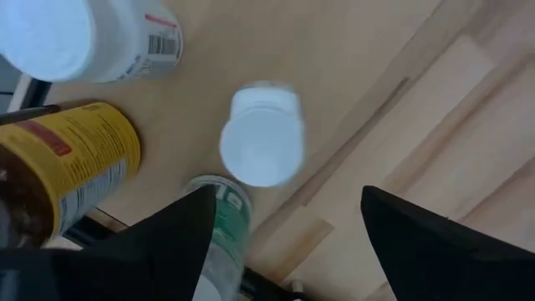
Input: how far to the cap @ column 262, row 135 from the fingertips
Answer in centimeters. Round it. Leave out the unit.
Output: 3
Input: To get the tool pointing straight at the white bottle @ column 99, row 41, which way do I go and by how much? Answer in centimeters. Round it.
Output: 8 to the left / 6 up
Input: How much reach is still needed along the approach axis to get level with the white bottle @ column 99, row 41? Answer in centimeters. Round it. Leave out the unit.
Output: 2
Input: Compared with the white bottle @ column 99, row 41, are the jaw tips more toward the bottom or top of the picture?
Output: bottom
